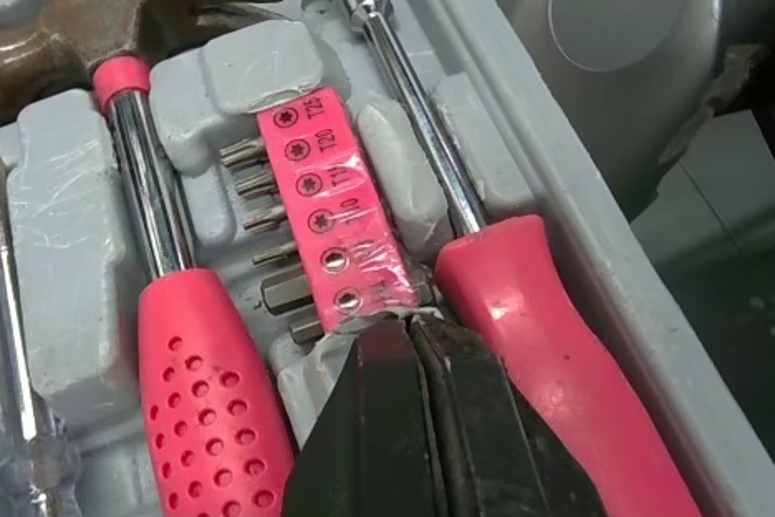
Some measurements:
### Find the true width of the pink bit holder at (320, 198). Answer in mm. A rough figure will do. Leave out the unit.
15

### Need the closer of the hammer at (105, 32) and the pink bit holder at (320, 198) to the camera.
pink bit holder

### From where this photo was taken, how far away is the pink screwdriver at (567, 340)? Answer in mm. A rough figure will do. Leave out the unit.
92

